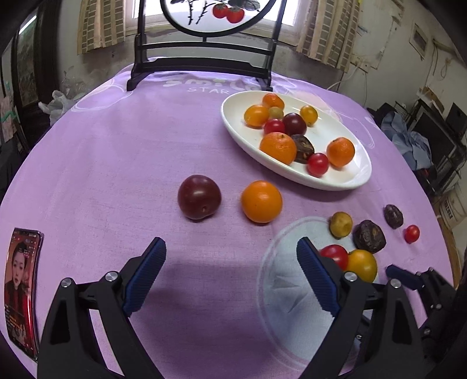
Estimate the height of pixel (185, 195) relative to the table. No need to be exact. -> 3 cm
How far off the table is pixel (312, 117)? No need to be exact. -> 2 cm
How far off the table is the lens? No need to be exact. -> 15 cm
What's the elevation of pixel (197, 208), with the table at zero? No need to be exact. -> 2 cm
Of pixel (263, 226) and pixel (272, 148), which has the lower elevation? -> Pixel (263, 226)
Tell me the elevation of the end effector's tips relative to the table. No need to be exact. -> 2 cm
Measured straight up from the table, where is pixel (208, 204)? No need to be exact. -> 2 cm
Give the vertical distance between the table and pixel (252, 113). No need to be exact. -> 3 cm
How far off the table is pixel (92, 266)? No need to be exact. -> 0 cm
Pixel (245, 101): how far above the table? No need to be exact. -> 2 cm
